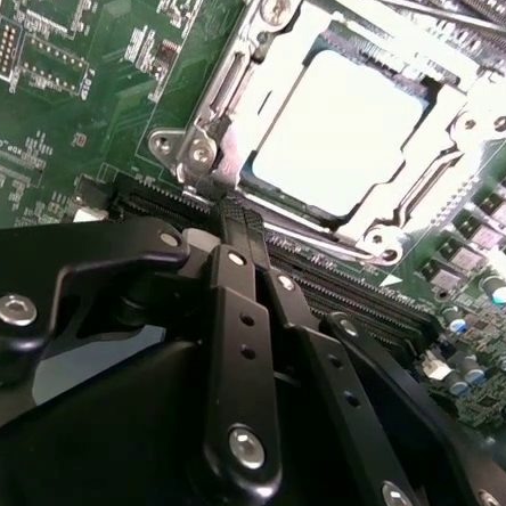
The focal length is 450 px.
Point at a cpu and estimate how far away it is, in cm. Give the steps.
Position in the image: (337, 119)
Edges: (302, 201), (380, 72)
Apparent size = √((380 − 302)² + (201 − 72)²) = 151 px
Real size ≈ 4.4 cm
Depth = focal length × real size / apparent size = 450 × 4.4 / 151 = 13.1 cm
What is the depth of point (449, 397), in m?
0.21
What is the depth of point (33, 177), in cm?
15.9
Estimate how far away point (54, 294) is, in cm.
7.8
